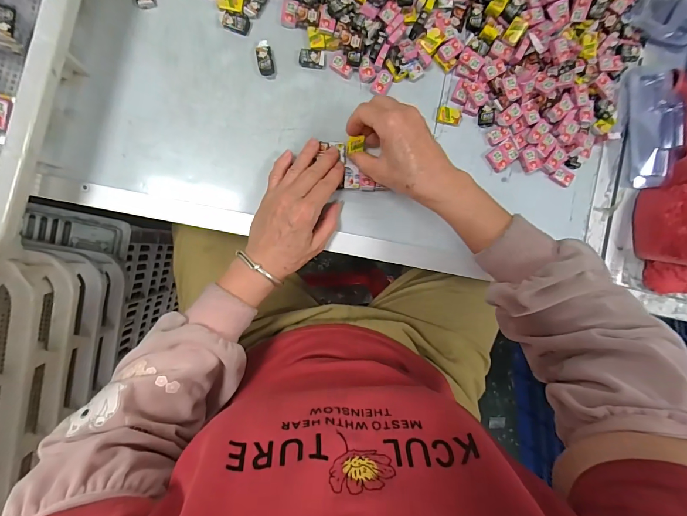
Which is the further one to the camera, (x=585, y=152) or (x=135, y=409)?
(x=585, y=152)

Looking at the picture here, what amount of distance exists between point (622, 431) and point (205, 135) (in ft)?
1.46

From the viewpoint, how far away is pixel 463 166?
1.349 feet

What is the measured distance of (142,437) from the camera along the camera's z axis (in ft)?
0.87

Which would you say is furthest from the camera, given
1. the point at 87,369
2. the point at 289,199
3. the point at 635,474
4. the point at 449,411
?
the point at 87,369

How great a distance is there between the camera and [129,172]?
37.4 centimetres

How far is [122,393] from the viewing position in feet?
0.91

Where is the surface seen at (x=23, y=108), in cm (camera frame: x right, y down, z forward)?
(-28.1, -13.1, 30.0)

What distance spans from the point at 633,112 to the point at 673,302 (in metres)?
0.24

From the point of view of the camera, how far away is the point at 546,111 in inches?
15.68

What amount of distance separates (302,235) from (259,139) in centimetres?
12.7

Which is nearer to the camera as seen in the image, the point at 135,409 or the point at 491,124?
the point at 135,409

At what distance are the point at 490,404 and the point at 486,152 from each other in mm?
947

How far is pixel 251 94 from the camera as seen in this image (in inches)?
14.97

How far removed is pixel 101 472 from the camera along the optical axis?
9.13 inches

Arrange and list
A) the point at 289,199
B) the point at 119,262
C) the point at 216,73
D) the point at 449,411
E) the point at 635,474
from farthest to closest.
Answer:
the point at 119,262 > the point at 216,73 > the point at 289,199 > the point at 449,411 > the point at 635,474

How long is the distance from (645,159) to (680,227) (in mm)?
101

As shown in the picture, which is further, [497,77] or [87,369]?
[87,369]

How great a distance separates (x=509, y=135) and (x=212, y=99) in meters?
0.34

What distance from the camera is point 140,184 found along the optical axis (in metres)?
0.38

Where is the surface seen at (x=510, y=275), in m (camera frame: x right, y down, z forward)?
(0.145, 0.015, 0.297)

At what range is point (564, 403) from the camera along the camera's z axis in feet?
0.85

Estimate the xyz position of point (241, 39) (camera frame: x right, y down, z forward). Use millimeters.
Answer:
(-113, -242, 379)
